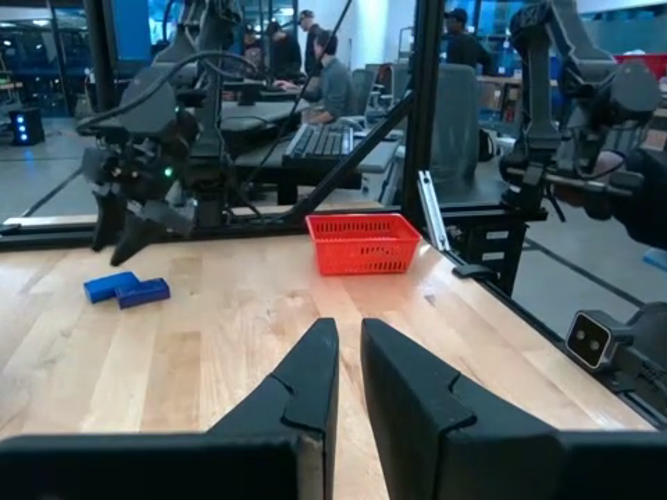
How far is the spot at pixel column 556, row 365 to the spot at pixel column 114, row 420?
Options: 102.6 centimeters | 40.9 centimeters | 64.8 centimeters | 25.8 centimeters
40.9 centimeters

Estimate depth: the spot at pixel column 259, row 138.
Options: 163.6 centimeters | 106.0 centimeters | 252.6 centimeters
106.0 centimeters

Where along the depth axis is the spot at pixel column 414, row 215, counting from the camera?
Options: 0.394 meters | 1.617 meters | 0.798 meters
0.798 meters

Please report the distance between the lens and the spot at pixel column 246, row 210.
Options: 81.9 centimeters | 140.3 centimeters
81.9 centimeters

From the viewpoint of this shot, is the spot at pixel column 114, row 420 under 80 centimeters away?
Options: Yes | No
Yes

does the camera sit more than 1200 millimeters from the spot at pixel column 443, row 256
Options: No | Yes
No

